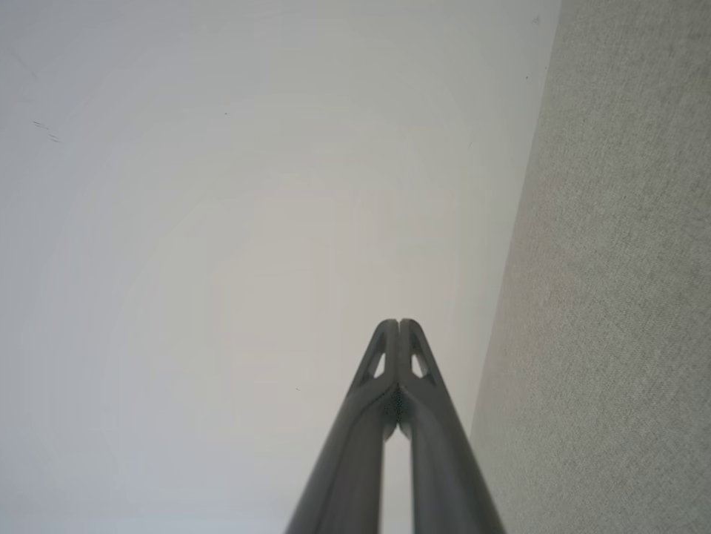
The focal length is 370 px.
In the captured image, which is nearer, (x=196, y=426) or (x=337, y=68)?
(x=337, y=68)

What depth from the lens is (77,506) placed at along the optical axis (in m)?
0.765

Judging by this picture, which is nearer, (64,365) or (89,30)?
(89,30)

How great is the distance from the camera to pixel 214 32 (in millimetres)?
503

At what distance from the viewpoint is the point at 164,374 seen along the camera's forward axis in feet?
2.184

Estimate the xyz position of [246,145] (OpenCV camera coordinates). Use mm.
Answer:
(-149, -165, 535)

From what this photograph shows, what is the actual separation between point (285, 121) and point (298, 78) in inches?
2.25

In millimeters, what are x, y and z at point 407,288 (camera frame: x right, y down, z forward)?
(87, 37, 603)

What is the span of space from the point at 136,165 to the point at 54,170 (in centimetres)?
11.7

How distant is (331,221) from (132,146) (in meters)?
0.285

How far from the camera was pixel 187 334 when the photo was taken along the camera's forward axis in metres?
0.630

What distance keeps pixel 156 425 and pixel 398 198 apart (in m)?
0.610

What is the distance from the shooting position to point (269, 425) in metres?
0.684

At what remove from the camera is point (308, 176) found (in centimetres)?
55.0

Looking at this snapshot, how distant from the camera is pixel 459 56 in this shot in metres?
0.490

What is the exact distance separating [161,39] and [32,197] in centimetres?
29.4

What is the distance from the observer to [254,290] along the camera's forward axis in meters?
0.596

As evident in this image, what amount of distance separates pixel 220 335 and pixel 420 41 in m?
0.530

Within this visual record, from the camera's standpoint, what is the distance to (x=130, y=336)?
646 millimetres

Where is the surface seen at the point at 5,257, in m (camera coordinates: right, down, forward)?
(-0.527, -0.013, 0.592)
